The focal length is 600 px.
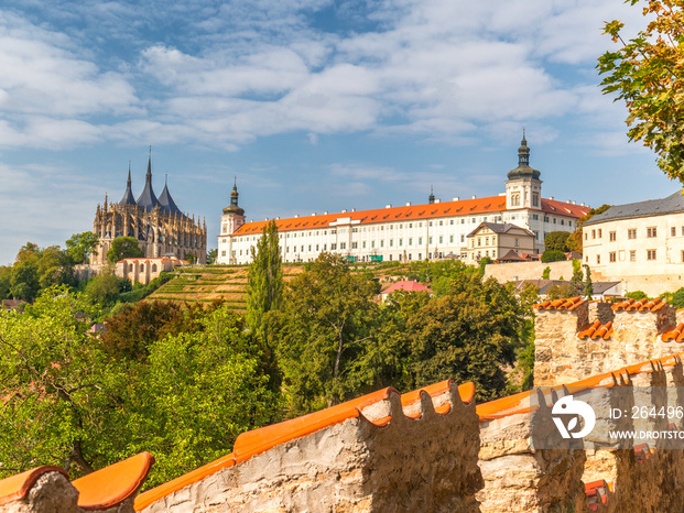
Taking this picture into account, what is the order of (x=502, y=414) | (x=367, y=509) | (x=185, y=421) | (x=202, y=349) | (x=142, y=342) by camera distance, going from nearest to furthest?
(x=367, y=509), (x=502, y=414), (x=185, y=421), (x=202, y=349), (x=142, y=342)

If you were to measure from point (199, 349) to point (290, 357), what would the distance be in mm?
13947

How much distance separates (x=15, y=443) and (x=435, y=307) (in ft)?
82.5

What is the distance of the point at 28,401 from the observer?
17.0m

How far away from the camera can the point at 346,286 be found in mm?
37753

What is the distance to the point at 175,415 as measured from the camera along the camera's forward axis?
1952 centimetres

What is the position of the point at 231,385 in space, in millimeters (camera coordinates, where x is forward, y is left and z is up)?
(20967, 3802, -4473)

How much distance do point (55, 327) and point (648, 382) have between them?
17239 millimetres

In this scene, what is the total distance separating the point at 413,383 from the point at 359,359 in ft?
13.9

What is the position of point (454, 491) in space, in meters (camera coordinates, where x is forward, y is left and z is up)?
(3.70, -0.69, -1.45)

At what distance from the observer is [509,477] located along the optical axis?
4.04 m

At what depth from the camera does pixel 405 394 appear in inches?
148

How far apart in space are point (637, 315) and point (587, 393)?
7148 millimetres

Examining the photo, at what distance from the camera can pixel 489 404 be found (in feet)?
15.0

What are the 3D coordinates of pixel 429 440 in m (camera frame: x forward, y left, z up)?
(3.48, -0.50, -1.07)

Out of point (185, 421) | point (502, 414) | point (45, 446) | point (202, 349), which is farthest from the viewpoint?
point (202, 349)

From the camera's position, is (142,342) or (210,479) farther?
(142,342)

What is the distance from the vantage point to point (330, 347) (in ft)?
116

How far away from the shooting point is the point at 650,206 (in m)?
71.7

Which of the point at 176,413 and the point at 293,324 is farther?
the point at 293,324

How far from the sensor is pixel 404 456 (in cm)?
325

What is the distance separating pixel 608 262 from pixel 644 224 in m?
6.32
